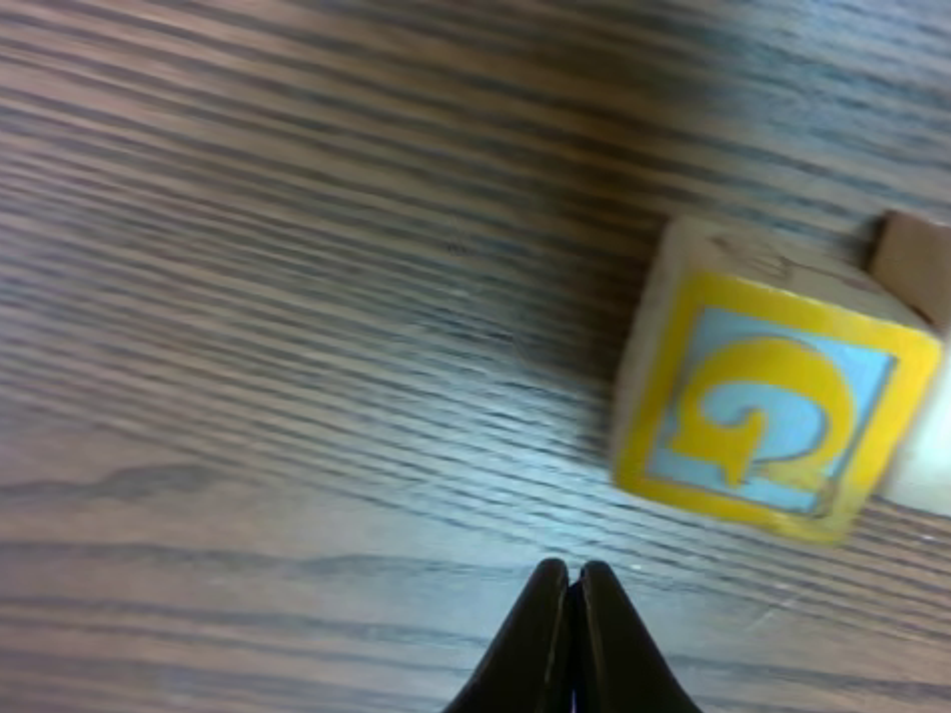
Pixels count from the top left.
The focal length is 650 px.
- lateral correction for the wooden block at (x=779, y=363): right
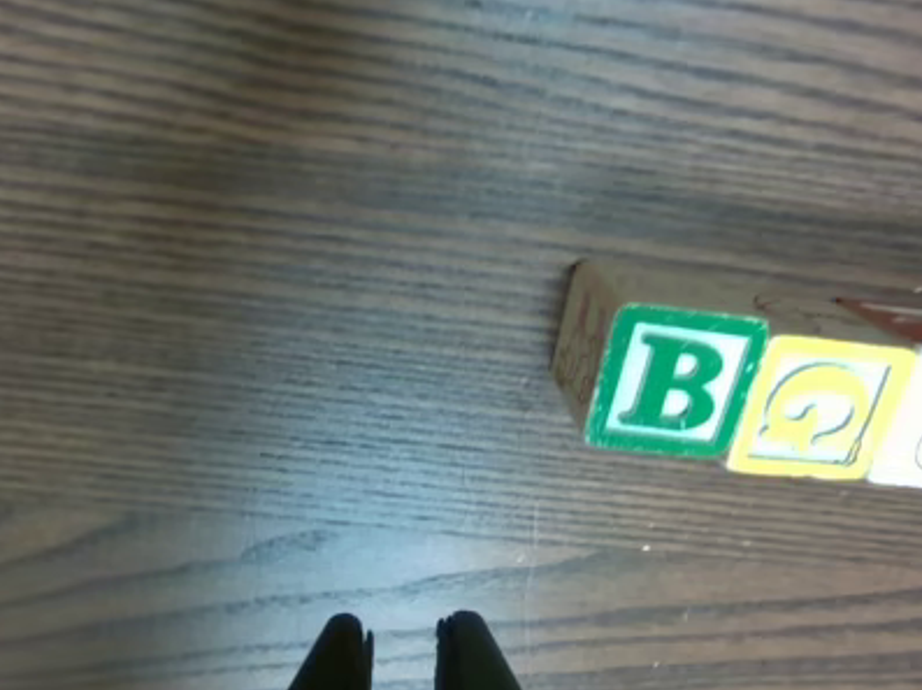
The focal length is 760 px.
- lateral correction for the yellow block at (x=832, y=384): right
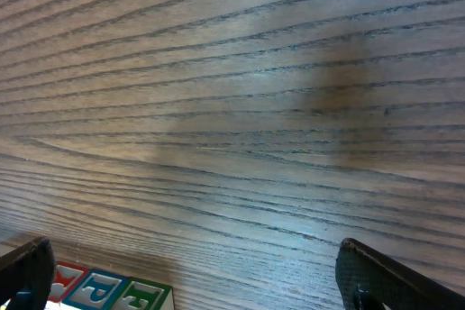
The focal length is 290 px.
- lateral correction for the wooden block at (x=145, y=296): left
